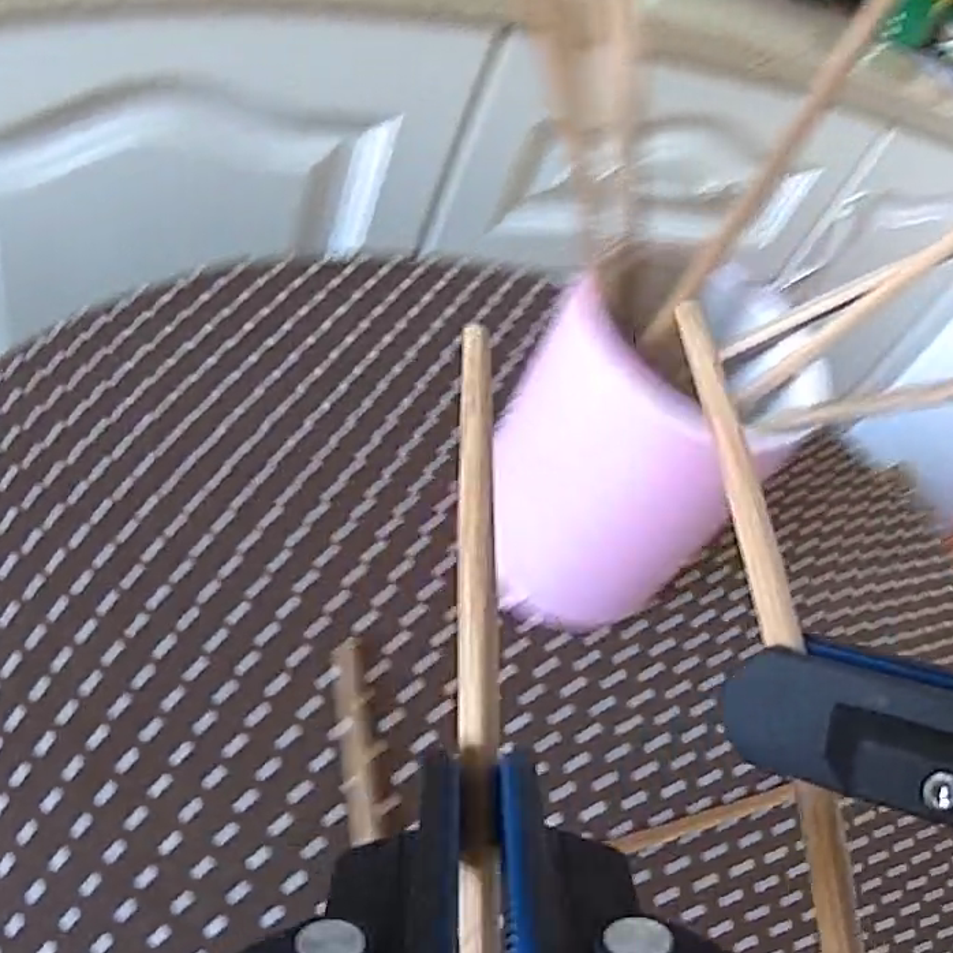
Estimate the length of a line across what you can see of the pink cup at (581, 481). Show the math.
Real span ≈ 7.9 cm
Edge pixels: (513, 396), (664, 584)
Apparent span = √((664 - 513)² + (584 - 396)²) = 241 px
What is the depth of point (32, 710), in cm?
22.0
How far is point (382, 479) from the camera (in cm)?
30.0
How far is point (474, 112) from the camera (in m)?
0.492
